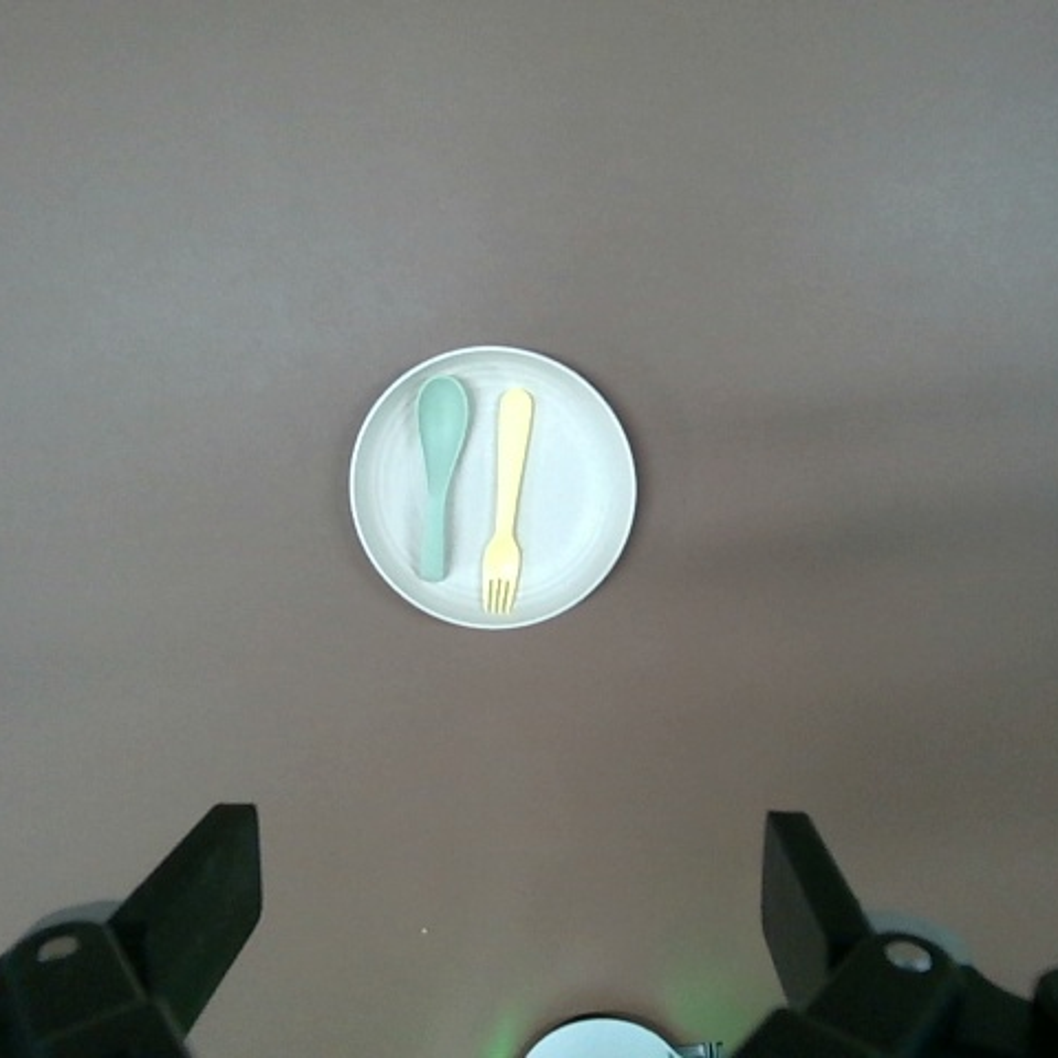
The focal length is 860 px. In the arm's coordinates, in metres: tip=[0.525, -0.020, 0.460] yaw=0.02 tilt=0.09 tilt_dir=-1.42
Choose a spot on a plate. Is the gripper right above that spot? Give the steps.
Plate: pixel (583, 474)
Going straight down, the gripper lands at: (544, 512)
Error right in the picture ≈ 0.028 m
Error up in the picture ≈ 0.026 m
Picture right, in the arm's axes = (cos(yaw), sin(yaw)) = (cos(0.02), sin(0.02)) = (1.000, 0.020)
Picture up, in the arm's axes = (-sin(yaw), cos(yaw)) = (-0.020, 1.000)
Move = error right · picture right + error up · picture up = 0.028 · (1.000, 0.020) + 0.026 · (-0.020, 1.000) = (0.027, 0.027) m
New position = tip + move = (0.525, -0.020) + (0.027, 0.027) = (0.552, 0.007) m
Distance to move = √(0.027² + 0.027²) = 0.038 m
Lined up (within 0.02 m)? 0.038 ≥ 0.02, so no
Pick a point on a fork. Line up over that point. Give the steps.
Fork: pixel (508, 497)
Going straight down, the gripper lands at: (544, 512)
Error right in the picture ≈ -0.025 m
Error up in the picture ≈ 0.012 m
Picture right, in the arm's axes = (cos(yaw), sin(yaw)) = (cos(0.02), sin(0.02)) = (1.000, 0.020)
Picture up, in the arm's axes = (-sin(yaw), cos(yaw)) = (-0.020, 1.000)
Move = error right · picture right + error up · picture up = -0.025 · (1.000, 0.020) + 0.012 · (-0.020, 1.000) = (-0.025, 0.011) m
New position = tip + move = (0.525, -0.020) + (-0.025, 0.011) = (0.500, -0.009) m
Distance to move = √((-0.025)² + 0.011²) = 0.027 m
Lined up already (within 0.02 m)? 0.027 ≥ 0.02, so no
